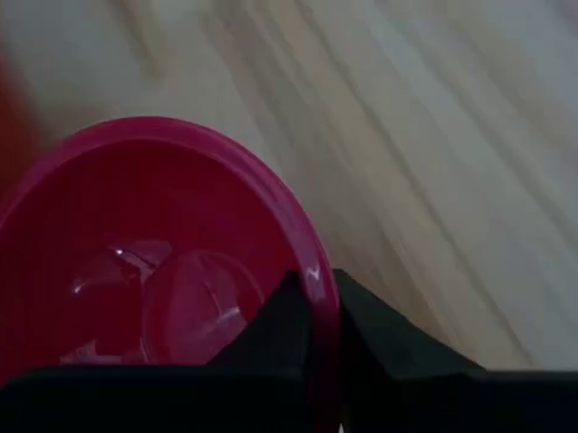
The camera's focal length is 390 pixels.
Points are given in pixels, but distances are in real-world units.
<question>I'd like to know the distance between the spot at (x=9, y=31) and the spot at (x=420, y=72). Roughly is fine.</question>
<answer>0.26 m</answer>
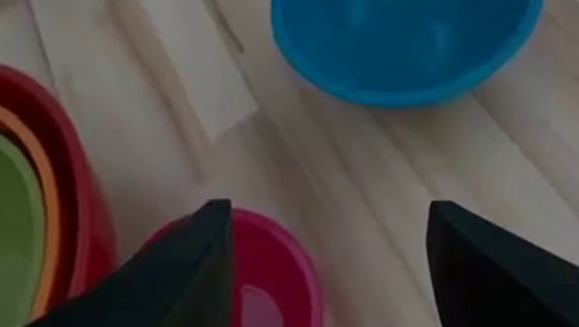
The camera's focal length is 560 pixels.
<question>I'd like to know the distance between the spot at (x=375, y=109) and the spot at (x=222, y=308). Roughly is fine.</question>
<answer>0.29 m</answer>
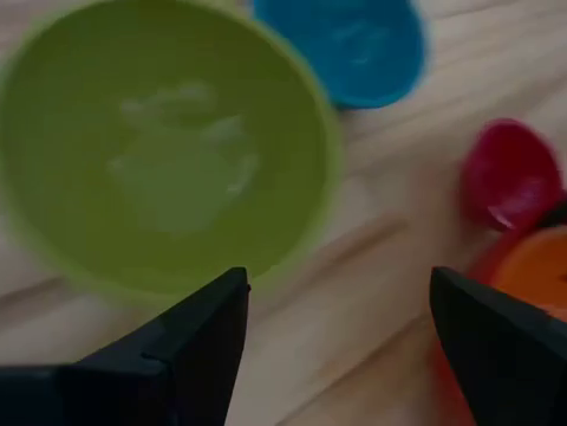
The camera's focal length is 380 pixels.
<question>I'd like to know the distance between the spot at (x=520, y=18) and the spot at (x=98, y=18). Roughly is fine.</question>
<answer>0.51 m</answer>
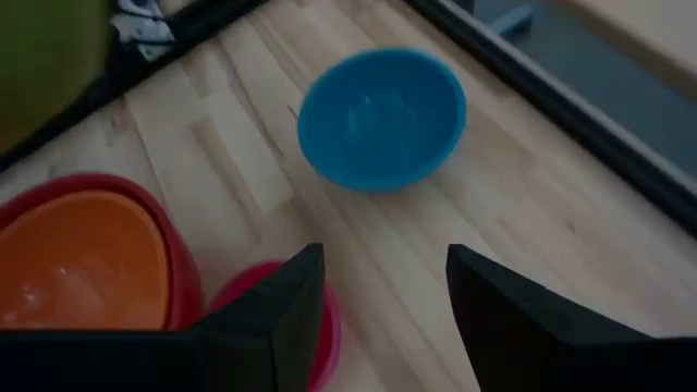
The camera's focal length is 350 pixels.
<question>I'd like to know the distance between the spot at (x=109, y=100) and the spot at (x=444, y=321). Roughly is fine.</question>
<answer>0.54 m</answer>
